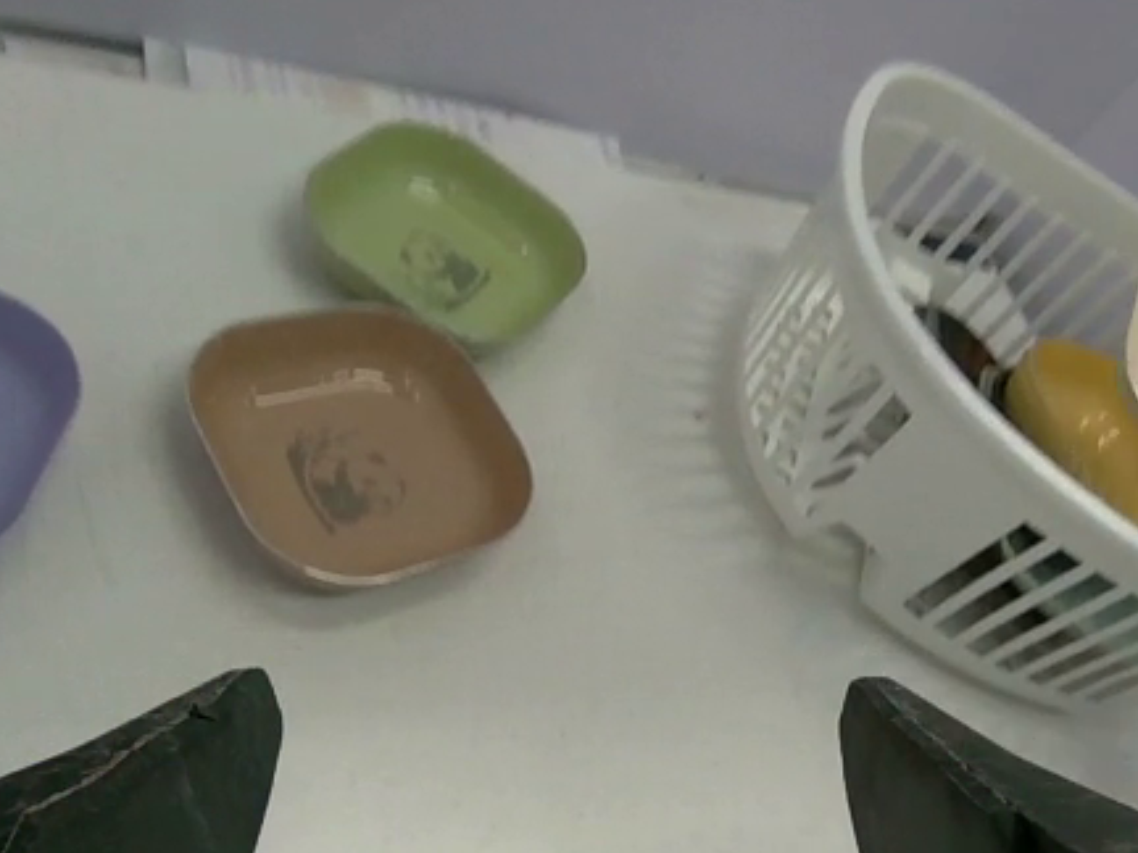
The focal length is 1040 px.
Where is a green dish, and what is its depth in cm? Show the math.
Pixel: (428, 222)
Edges: (312, 171), (570, 291)
Apparent span = sqrt((570 - 312)^2 + (291 - 171)^2) = 285 px
Actual span ≈ 15.4 cm
Depth = focal length * actual span / apparent span = 1040 * 15.4 / 285 = 56.2 cm
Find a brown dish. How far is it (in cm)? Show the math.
Pixel: (356, 438)
Edges: (303, 316), (422, 569)
Apparent span = sqrt((422 - 303)^2 + (569 - 316)^2) = 280 px
Actual span ≈ 13.4 cm
Depth = focal length * actual span / apparent span = 1040 * 13.4 / 280 = 49.8 cm
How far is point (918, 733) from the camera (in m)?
0.12
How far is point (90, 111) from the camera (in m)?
0.54
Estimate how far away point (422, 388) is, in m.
0.52
